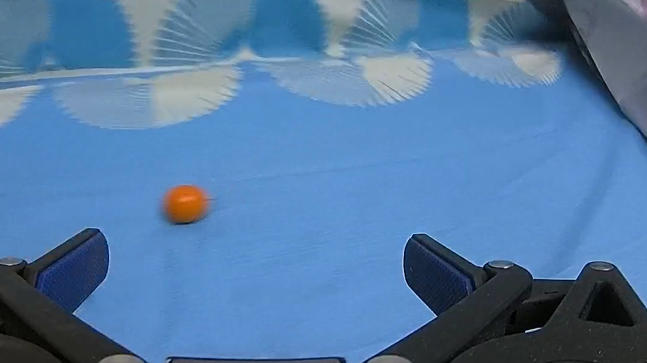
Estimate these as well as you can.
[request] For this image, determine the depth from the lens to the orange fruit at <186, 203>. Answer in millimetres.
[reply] 397
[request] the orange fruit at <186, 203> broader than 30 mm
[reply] yes
